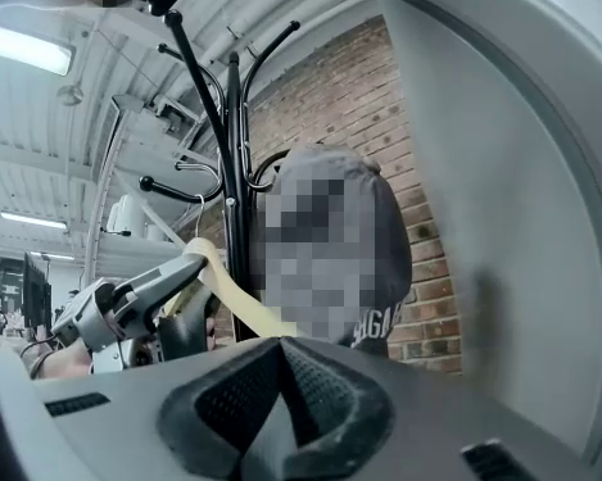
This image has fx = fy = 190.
Operator: Where in the image can you see a rack?
Robot: [231, 177]
Operator: Work out how far the surface at [184, 263] is from the camera's viewpoint. A rough figure will do. Answer in a sentence.
Robot: That's 17 cm.
Operator: Please tell me the depth of the surface at [189, 173] as seen from the camera. A rough figure will do. Tell me briefly.
Robot: Looks like 91 cm.
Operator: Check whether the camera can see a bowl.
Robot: No.
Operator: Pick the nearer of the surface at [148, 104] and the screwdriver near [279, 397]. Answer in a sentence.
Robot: I'd need a view that shows the screwdriver, and this one doesn't.
